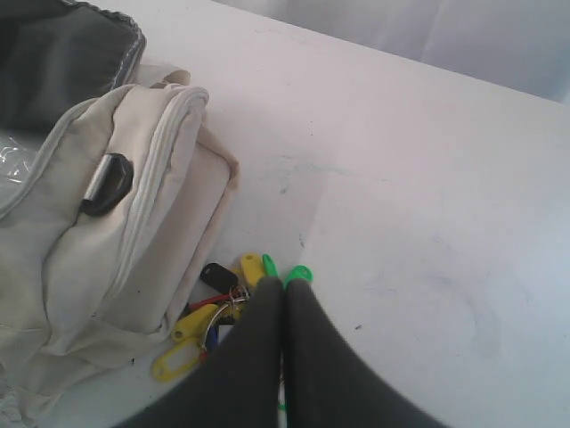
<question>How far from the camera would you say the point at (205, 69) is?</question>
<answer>around 61.6 cm</answer>
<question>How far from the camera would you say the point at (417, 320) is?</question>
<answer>around 42.8 cm</answer>
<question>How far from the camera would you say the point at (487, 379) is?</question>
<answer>around 40.0 cm</answer>
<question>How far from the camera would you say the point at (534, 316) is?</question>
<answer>around 43.9 cm</answer>
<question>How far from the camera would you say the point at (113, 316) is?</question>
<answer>around 38.2 cm</answer>
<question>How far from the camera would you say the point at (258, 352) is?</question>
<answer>around 8.0 cm</answer>
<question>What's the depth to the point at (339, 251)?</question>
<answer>around 46.6 cm</answer>
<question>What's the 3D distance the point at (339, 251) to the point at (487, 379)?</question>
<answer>around 17.6 cm</answer>
